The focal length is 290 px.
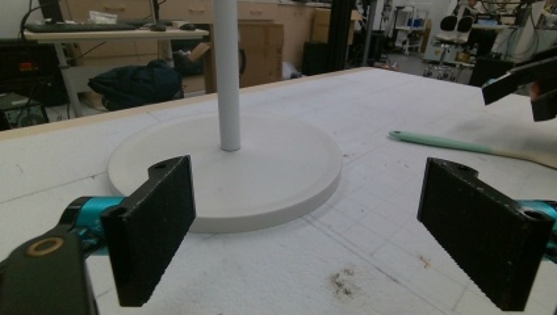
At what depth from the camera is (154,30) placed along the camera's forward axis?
1.48 meters

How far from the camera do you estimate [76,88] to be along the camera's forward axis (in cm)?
172.3

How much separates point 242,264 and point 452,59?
330.9 centimetres

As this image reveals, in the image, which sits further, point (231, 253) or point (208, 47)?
point (208, 47)

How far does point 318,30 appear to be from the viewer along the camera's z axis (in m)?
3.10

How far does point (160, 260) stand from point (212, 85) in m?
1.98

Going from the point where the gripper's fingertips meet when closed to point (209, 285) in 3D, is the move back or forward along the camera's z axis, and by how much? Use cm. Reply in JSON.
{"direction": "forward", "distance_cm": 3.8}

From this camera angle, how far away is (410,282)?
15.9 centimetres

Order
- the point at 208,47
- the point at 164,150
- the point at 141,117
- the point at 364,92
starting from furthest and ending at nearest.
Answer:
the point at 208,47
the point at 364,92
the point at 141,117
the point at 164,150

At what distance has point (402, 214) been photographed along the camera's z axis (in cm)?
21.7

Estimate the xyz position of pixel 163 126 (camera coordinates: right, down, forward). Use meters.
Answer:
(-0.131, -0.035, 0.324)

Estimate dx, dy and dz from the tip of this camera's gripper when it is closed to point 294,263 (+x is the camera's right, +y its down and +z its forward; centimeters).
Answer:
(0.0, 5.5, 5.5)

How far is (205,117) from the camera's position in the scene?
14.04 inches

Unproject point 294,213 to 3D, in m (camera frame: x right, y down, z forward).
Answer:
(0.012, 0.040, 0.204)

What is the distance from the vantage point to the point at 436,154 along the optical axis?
32.1cm

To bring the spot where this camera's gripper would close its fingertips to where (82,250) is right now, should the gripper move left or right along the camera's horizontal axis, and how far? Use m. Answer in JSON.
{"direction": "left", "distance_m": 0.050}

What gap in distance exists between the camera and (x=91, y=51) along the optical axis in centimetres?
199.2

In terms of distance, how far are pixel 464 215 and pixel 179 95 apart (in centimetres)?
130.7

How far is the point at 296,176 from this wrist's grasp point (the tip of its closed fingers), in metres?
0.12

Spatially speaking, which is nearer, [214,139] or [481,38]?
[214,139]

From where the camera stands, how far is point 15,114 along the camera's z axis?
1329 mm

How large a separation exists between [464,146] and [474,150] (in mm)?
12

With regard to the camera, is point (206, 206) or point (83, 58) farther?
point (83, 58)

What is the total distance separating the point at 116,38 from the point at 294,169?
4.820 feet

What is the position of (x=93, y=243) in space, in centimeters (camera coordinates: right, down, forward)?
(-4.6, 2.2, 7.1)

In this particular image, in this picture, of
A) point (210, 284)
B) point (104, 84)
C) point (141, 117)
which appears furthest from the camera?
point (104, 84)

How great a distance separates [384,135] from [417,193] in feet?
0.46
